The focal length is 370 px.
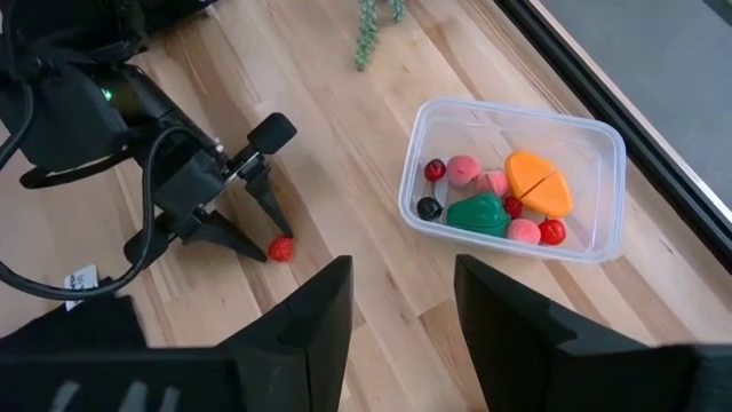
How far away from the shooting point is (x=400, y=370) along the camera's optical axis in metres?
0.342

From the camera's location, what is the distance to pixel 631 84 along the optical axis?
136.5cm

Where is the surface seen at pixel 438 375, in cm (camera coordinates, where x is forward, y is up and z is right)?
(33.9, -15.4, 6.0)

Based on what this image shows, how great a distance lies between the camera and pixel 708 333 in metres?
0.332

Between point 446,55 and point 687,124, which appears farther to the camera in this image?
point 687,124

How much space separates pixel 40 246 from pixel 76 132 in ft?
0.784

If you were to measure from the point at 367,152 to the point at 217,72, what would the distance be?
21.9cm

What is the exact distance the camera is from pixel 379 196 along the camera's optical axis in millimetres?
394

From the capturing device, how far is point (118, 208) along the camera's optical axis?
412 millimetres

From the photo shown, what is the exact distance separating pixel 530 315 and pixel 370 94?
1.295 ft

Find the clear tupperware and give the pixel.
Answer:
[515, 183]

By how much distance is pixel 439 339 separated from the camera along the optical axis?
0.348 meters

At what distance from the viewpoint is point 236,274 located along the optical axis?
1.250 feet

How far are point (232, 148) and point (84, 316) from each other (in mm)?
226

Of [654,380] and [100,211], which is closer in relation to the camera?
[654,380]

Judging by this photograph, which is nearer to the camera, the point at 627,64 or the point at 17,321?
the point at 17,321

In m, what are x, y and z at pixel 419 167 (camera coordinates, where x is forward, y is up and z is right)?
(0.399, 0.043, 0.049)

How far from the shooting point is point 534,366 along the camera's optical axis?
64mm
